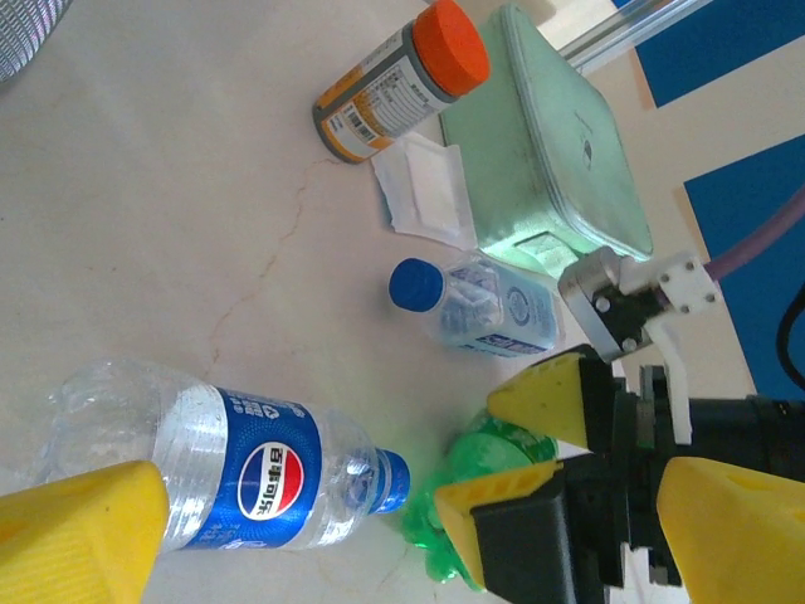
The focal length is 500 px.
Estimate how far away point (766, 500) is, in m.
0.072
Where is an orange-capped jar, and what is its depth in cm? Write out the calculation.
Position in the image: (396, 82)
Endpoints: (327, 147), (476, 28)
Size in pixels = √((476 − 327)² + (147 − 28)²) = 191 px
Physical size ≈ 11.7 cm
Depth = focal length × physical size / size in pixels = 500 × 11.7 / 191 = 30.6 cm
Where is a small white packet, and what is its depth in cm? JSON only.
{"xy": [421, 189], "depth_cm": 39.6}
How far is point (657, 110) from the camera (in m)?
0.672
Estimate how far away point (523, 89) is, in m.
0.404
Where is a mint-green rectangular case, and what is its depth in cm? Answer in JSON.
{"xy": [566, 140], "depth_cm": 44.6}
